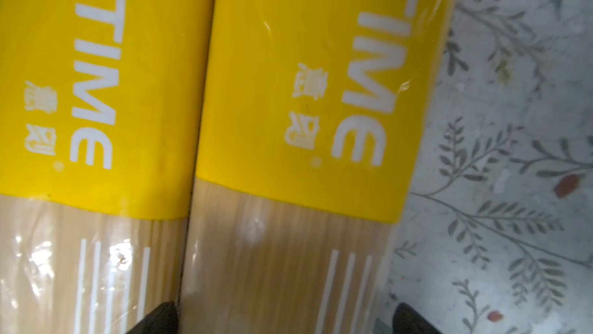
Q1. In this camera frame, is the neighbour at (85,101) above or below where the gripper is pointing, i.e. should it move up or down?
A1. up

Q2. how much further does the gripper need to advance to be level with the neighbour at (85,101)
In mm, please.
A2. 19 mm

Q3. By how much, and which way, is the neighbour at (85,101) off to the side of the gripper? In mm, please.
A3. left by 67 mm

